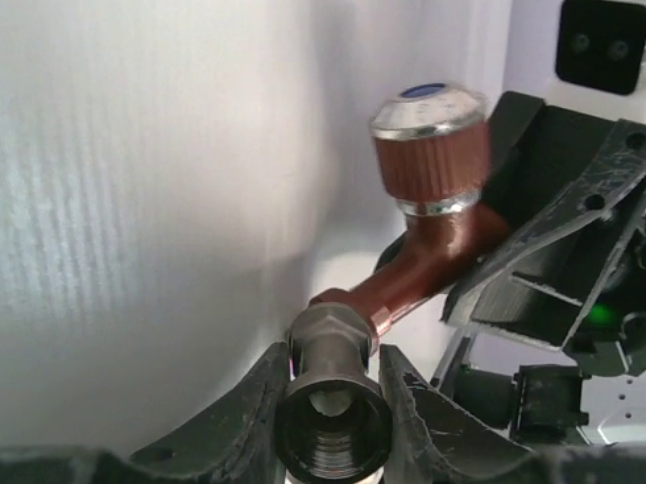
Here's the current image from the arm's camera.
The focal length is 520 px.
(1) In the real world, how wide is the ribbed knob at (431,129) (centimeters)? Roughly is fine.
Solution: around 4 centimeters
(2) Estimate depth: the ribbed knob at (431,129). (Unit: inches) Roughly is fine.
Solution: around 6 inches
